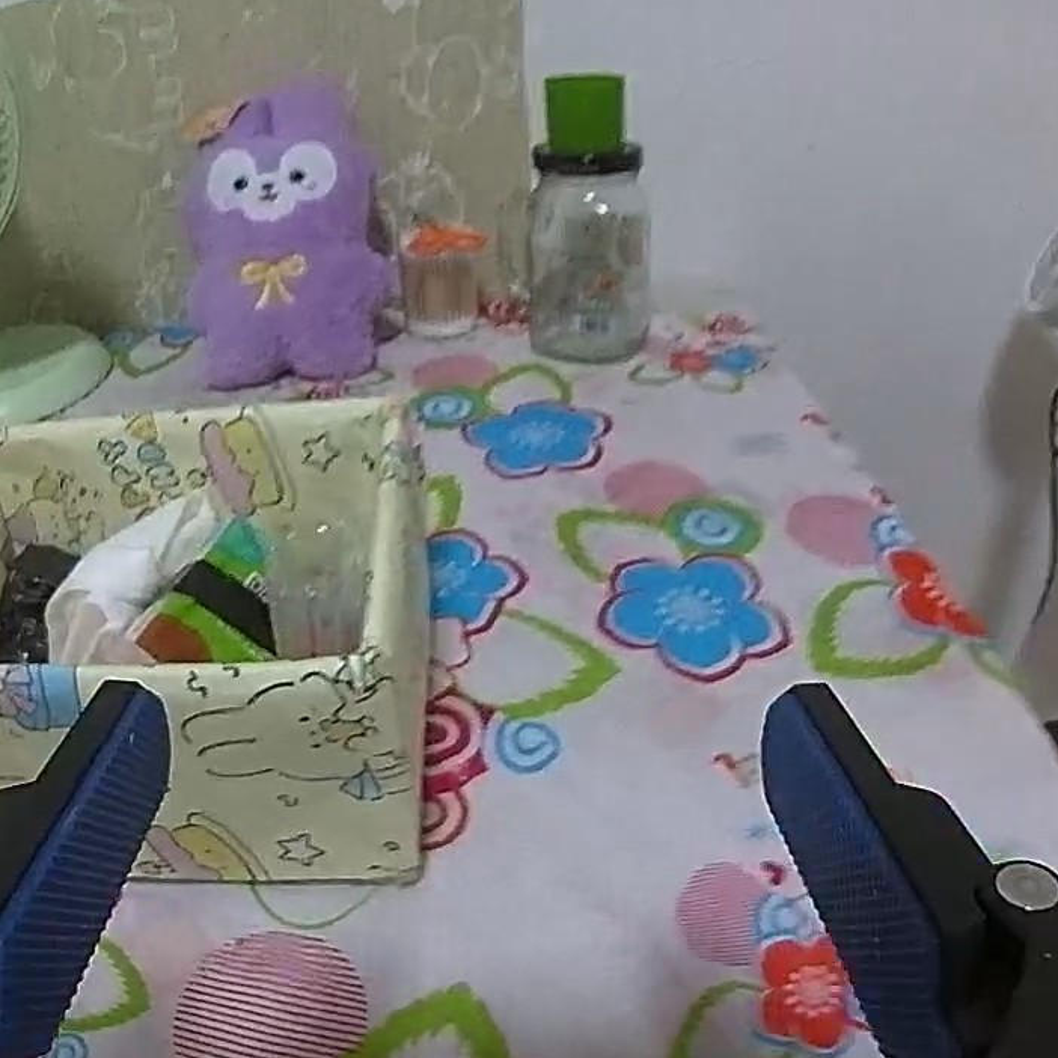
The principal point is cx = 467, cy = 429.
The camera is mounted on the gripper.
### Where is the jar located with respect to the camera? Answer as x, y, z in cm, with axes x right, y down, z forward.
(8.3, -12.4, 57.9)

